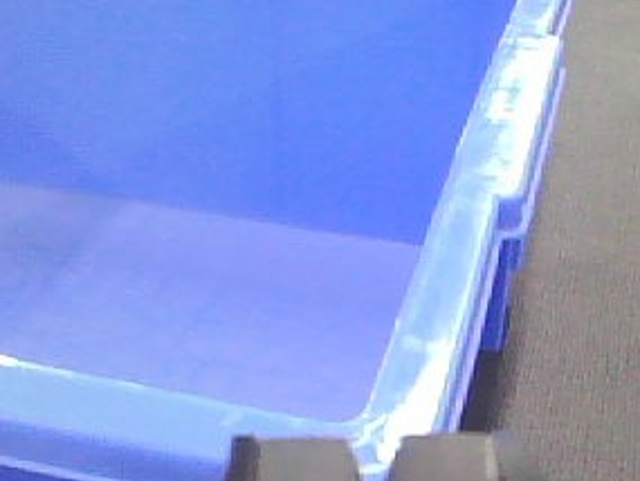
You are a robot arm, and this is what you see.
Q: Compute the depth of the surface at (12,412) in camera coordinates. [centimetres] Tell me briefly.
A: About 22.8 cm from the camera.
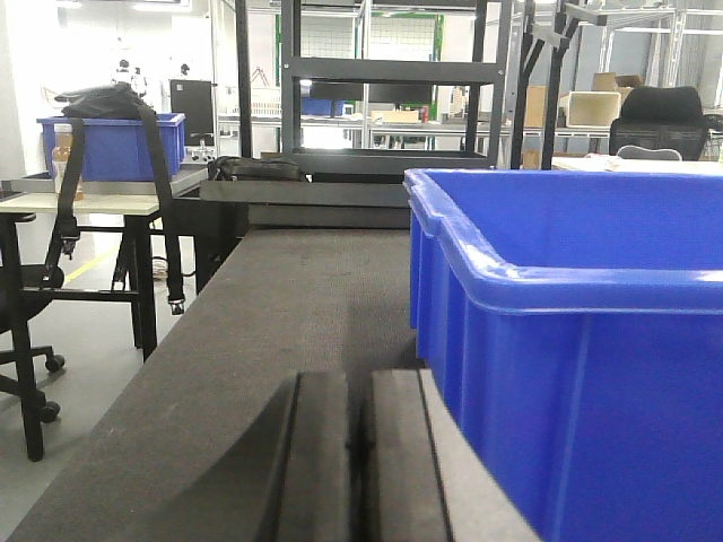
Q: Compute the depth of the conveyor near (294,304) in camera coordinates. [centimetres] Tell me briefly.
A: About 65.7 cm from the camera.
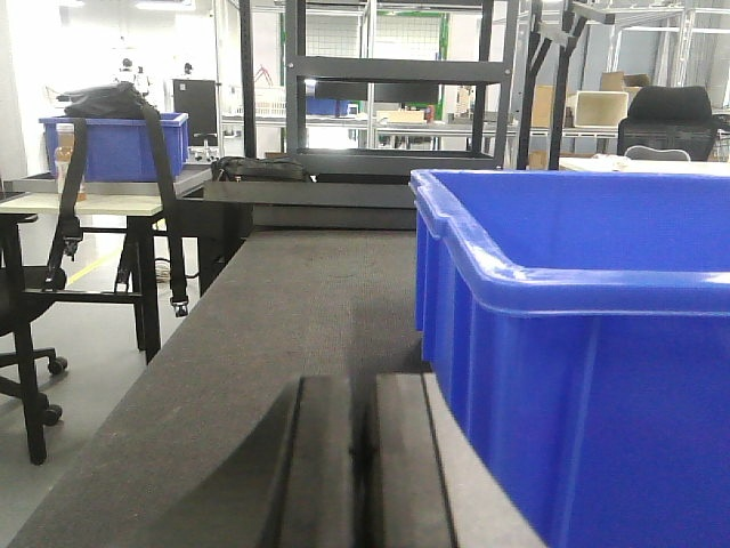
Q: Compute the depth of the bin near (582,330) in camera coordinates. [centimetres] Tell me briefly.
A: About 23.0 cm from the camera.
